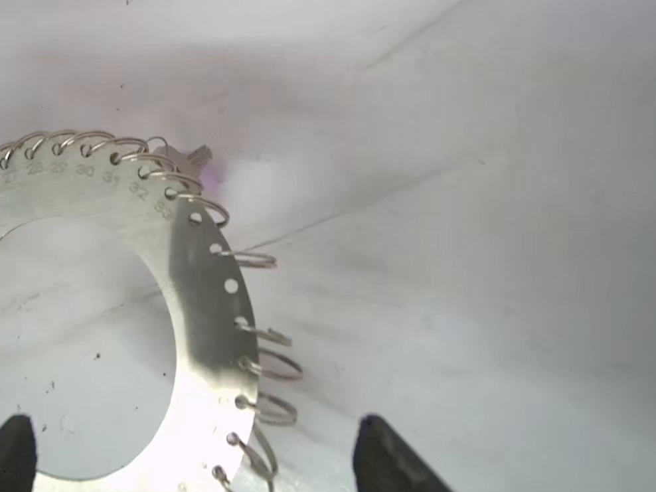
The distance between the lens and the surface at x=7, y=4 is 30.0 centimetres.
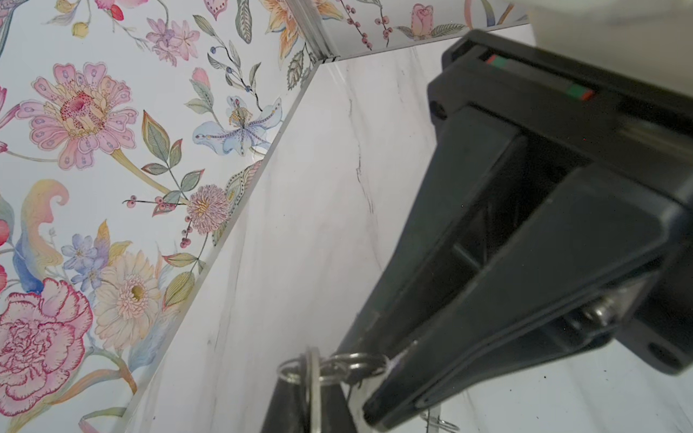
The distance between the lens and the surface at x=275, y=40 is 77.5 centimetres.
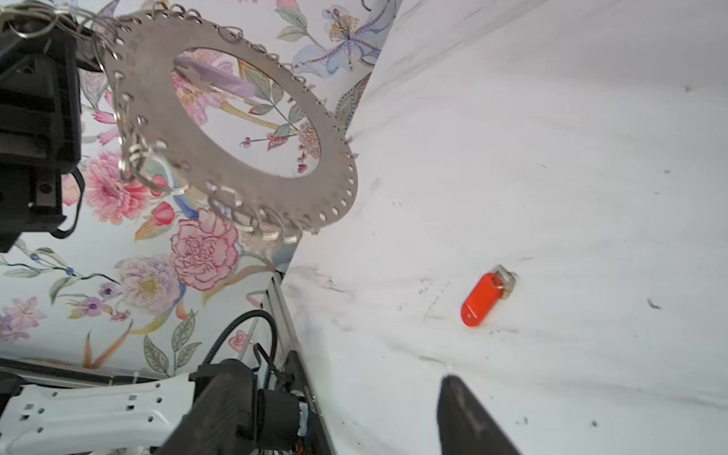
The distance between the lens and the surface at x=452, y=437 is 9.2 centimetres.
